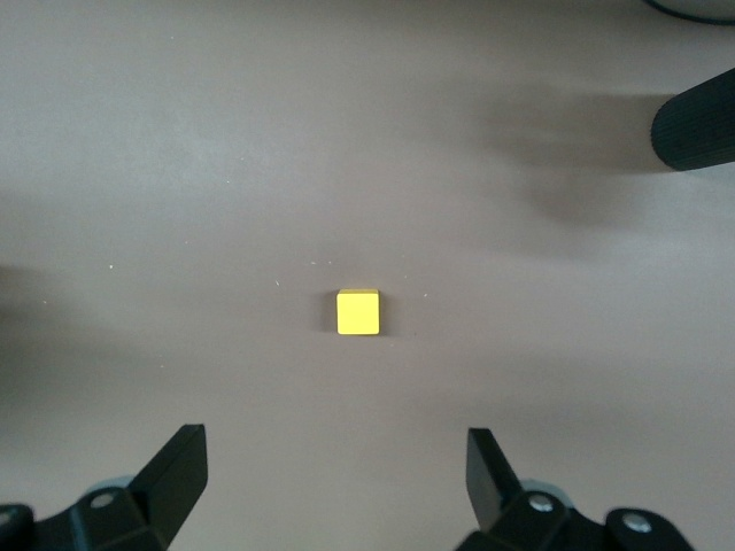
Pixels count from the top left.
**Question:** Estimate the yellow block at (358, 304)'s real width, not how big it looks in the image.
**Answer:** approx. 5 cm

